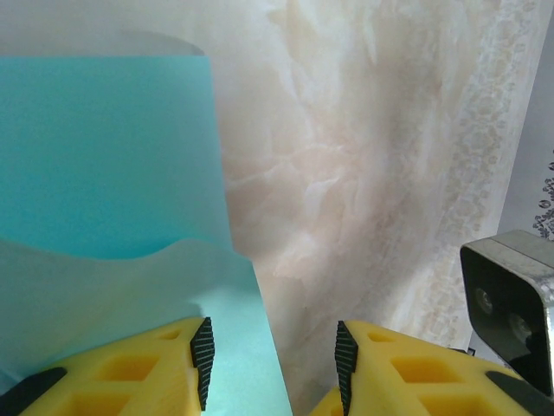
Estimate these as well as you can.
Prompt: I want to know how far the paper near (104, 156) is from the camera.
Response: 6.8 cm

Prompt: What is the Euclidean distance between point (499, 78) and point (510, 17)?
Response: 4.9 cm

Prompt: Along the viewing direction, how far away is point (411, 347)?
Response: 7.3 cm

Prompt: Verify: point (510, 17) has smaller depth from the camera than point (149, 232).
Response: nope

